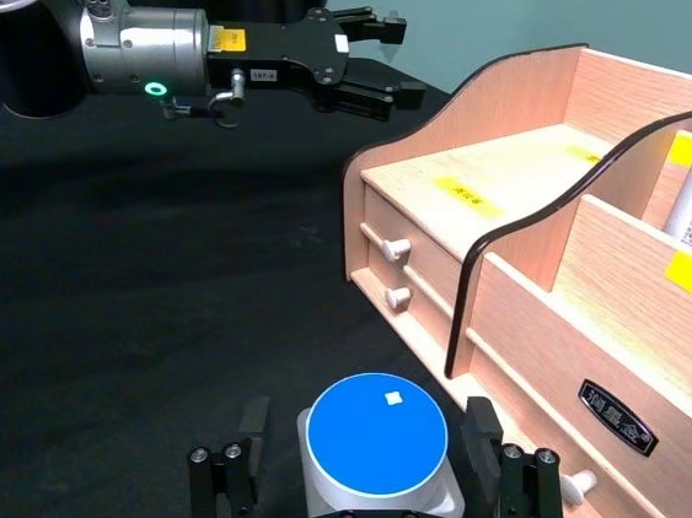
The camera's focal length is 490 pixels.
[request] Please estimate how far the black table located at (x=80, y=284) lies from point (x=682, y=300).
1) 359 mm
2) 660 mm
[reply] 1
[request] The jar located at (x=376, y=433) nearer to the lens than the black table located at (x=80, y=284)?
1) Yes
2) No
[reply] 1
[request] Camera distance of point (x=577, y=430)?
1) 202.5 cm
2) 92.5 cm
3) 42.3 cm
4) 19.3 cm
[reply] 4
